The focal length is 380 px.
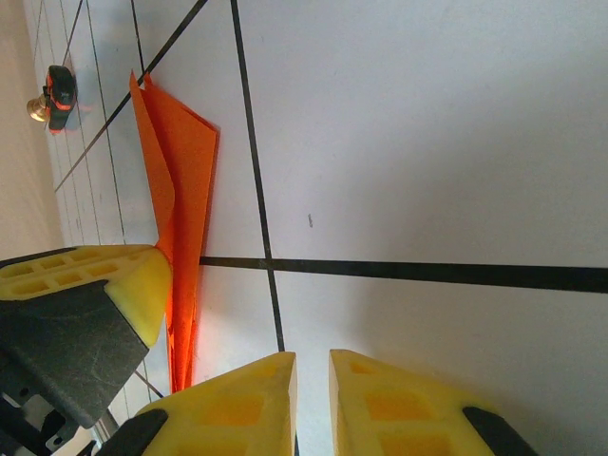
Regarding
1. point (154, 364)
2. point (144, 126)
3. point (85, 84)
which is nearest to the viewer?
point (144, 126)

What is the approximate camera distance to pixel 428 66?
0.073 m

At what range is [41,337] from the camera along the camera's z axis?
120mm

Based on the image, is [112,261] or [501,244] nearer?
[501,244]

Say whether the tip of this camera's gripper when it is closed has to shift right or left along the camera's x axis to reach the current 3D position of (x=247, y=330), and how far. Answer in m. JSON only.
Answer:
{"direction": "left", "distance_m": 0.024}

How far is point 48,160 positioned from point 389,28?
28.71 inches

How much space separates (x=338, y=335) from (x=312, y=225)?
0.032 m

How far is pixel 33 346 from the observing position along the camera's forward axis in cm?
11.9

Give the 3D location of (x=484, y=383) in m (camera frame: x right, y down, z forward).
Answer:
(0.036, 0.030, 0.074)

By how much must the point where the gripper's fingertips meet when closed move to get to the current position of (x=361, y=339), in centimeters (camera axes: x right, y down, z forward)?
(1.3, -0.6, 0.6)

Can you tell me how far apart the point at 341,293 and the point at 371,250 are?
0.057 feet

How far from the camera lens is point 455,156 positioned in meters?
0.072

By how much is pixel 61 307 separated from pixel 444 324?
0.389 ft

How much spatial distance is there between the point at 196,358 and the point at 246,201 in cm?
10.5

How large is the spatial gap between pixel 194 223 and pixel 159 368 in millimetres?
143

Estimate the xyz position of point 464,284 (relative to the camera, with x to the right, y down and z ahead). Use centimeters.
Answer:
(3.2, 1.0, 7.4)

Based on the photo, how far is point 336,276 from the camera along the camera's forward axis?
0.103 metres

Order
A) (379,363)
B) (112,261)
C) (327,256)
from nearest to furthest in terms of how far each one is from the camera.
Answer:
(379,363), (327,256), (112,261)

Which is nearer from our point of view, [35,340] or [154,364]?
[35,340]

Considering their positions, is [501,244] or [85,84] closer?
[501,244]

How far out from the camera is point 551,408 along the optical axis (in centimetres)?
6.5

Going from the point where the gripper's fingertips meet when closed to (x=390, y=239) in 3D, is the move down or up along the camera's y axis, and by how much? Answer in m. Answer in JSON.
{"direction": "up", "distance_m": 0.033}

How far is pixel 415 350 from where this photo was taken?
8.6 centimetres

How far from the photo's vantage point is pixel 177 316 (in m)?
0.199

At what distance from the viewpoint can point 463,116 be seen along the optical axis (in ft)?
0.228

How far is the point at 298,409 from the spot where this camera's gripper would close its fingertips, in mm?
43

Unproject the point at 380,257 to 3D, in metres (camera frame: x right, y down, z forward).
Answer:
(0.018, 0.006, 0.090)
